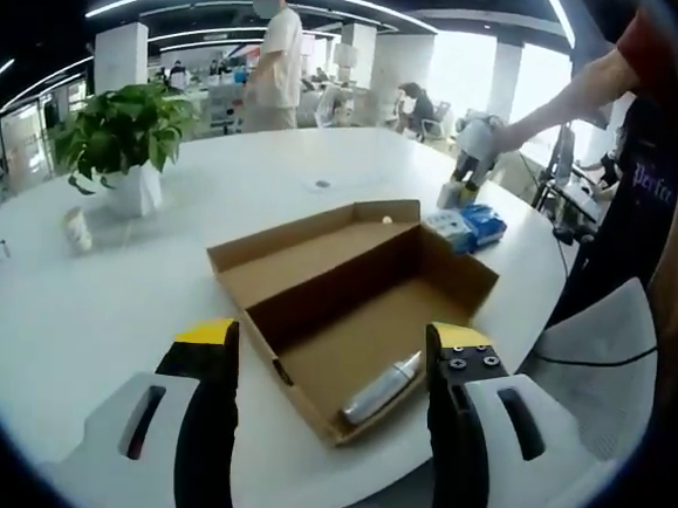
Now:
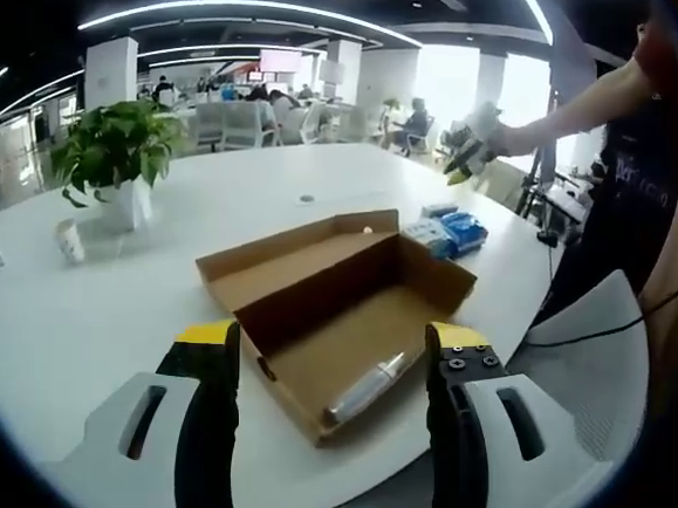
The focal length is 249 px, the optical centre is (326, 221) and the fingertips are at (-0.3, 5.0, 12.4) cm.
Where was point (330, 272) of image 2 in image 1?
[349, 264]
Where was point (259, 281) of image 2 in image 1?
[273, 272]
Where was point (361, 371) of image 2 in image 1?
[377, 371]
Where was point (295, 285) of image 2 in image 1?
[313, 277]
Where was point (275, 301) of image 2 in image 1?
[290, 293]
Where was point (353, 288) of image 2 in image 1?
[371, 281]
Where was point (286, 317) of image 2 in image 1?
[300, 312]
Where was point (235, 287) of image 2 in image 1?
[248, 278]
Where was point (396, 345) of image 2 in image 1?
[414, 344]
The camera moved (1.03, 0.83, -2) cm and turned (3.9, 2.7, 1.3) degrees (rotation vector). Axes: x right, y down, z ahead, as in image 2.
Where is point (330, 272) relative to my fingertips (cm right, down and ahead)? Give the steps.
Same point in image 1: (349, 264)
Lens distortion: too large to triangulate
Depth ~ 31.3 cm
Right of the camera = (x - centre x) * depth / focal length = (330 - 326) * 31.3 / 249 = 0.5 cm
Down from the camera = (y - centre y) * depth / focal length = (272 - 221) * 31.3 / 249 = 6.4 cm
From the fingertips = (right, down, depth) - fingertips = (0.5, 6.4, 31.3) - (-0.3, 5.0, 12.4) = (0.8, 1.4, 18.9) cm
Between the fingers? no
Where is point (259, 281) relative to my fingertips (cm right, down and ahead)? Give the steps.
Same point in image 1: (273, 272)
Lens distortion: too large to triangulate
Depth ~ 32.5 cm
Right of the camera ~ -9.2 cm
Down from the camera ~ 8.2 cm
From the fingertips = (right, down, depth) - fingertips = (-9.2, 8.2, 32.5) - (-0.3, 5.0, 12.4) = (-8.9, 3.2, 20.1) cm
Between the fingers? no
